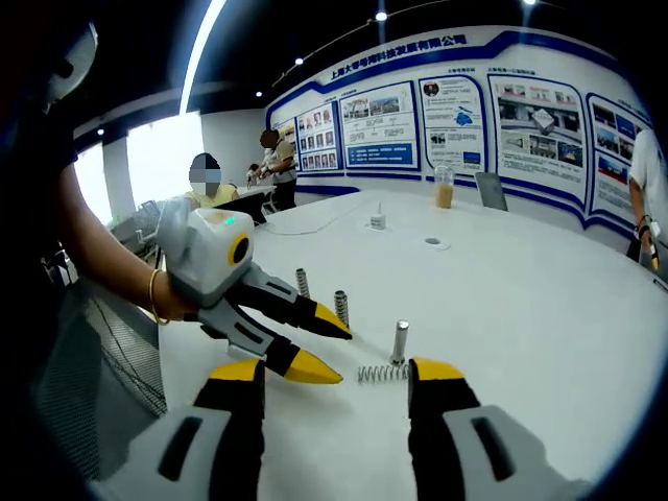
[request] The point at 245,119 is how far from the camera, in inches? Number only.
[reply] 153.6
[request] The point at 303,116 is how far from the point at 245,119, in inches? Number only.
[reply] 69.0
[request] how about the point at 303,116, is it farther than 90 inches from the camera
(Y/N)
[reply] Y
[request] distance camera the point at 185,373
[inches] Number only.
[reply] 7.8
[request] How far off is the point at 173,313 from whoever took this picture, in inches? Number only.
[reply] 6.3
